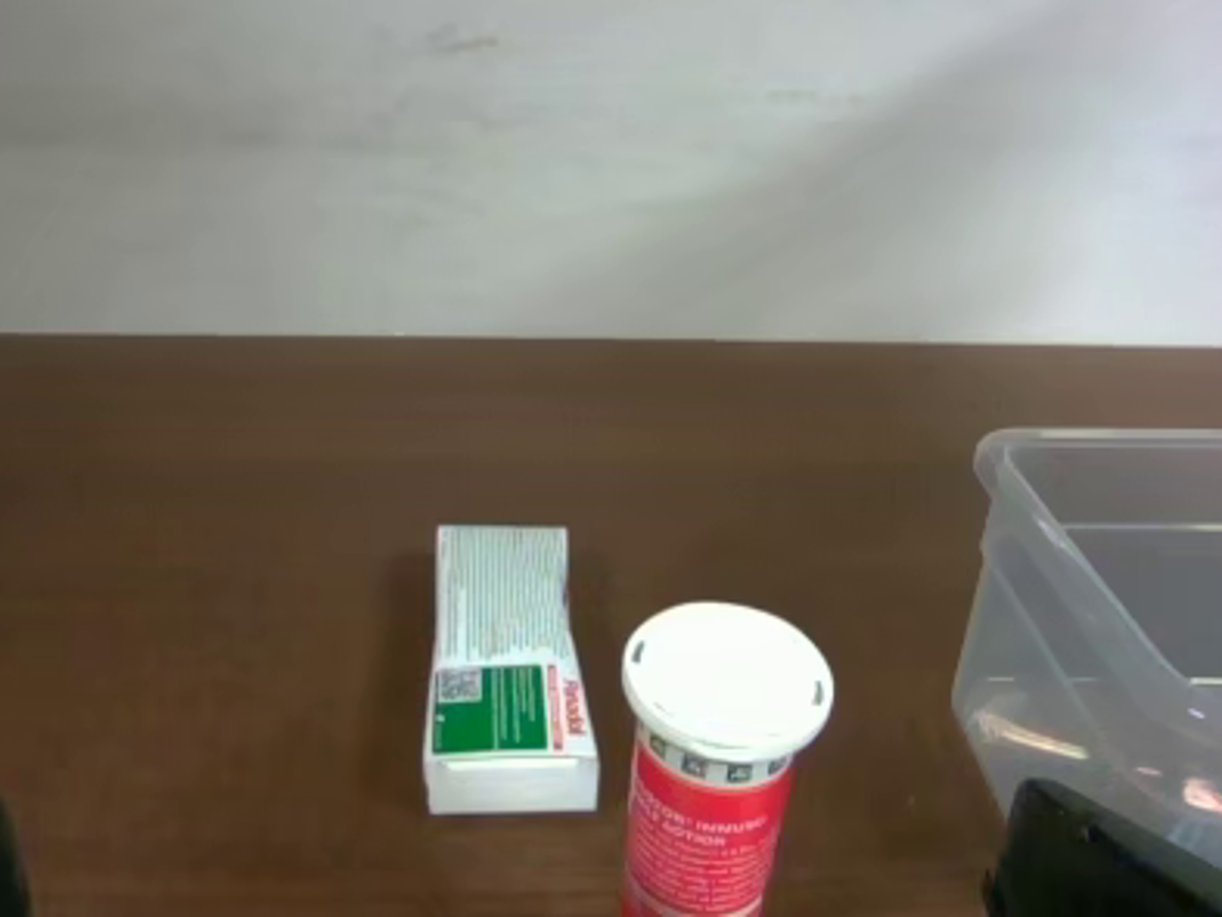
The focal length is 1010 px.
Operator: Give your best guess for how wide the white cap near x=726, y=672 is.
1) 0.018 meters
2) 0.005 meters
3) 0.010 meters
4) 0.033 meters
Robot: 4
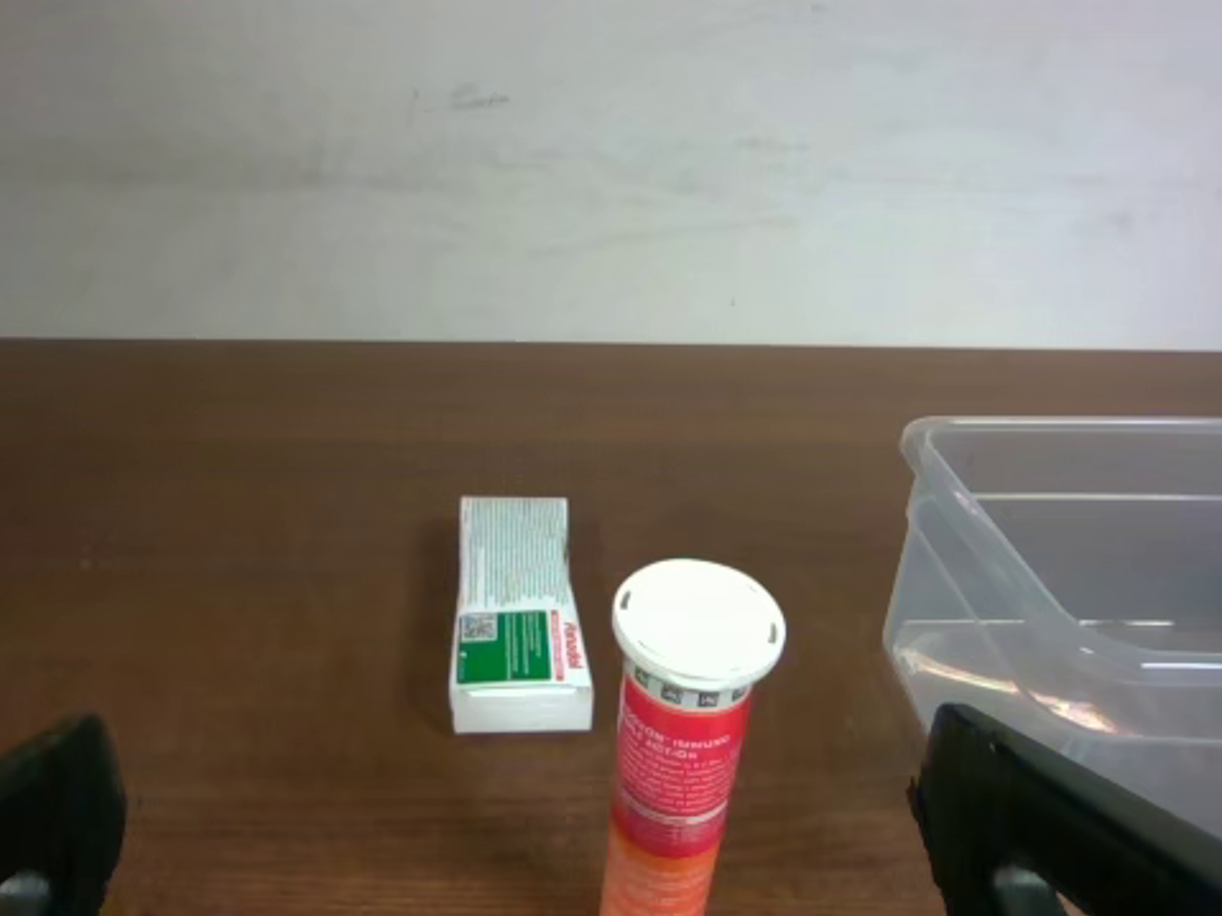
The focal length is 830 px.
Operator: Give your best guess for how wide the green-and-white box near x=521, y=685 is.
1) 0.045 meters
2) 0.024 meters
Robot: 1
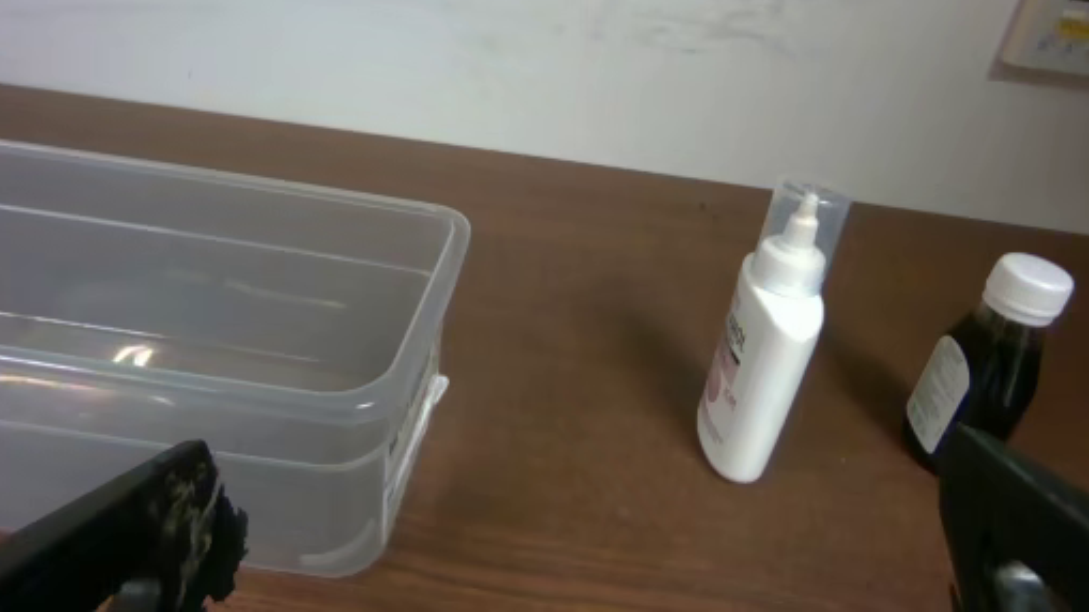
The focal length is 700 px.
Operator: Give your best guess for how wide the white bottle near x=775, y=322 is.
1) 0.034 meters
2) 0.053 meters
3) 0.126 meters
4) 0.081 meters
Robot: 1
